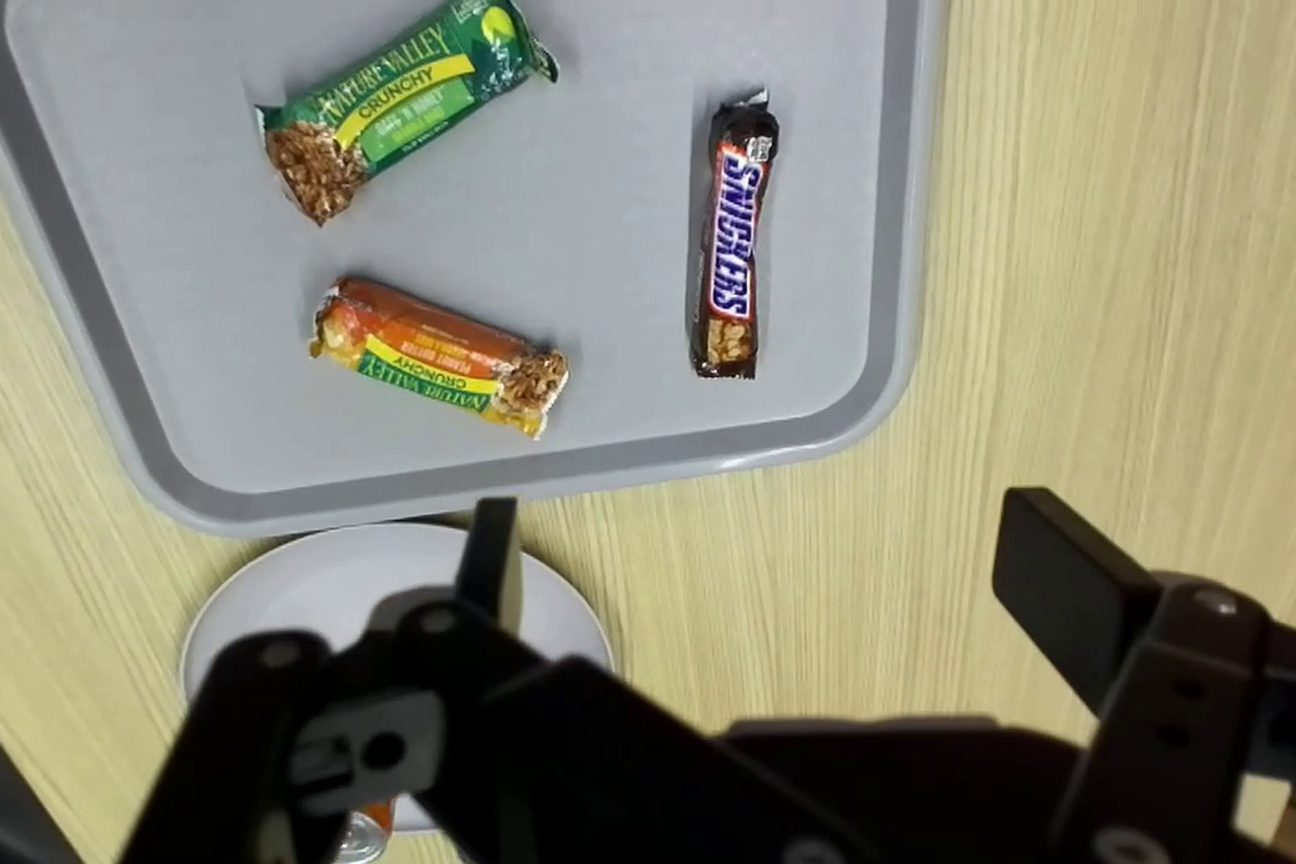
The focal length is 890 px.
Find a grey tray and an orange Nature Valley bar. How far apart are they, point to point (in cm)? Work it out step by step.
Grey tray: at (609, 196), depth ≈ 42.6 cm
Orange Nature Valley bar: at (438, 358), depth ≈ 42.8 cm
Difference across the image ≈ 11.2 cm
Depth difference = 42.8 - 42.6 = 0.2 cm
Distance = √(difference across the image² + depth difference²) = √(11.2² + 0.2²) = 11.2 cm
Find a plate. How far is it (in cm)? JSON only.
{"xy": [560, 609], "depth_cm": 54.4}
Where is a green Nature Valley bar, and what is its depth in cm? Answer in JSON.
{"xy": [408, 102], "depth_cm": 37.3}
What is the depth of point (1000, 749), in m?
0.095
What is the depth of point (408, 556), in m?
0.518
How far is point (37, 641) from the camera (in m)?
0.529
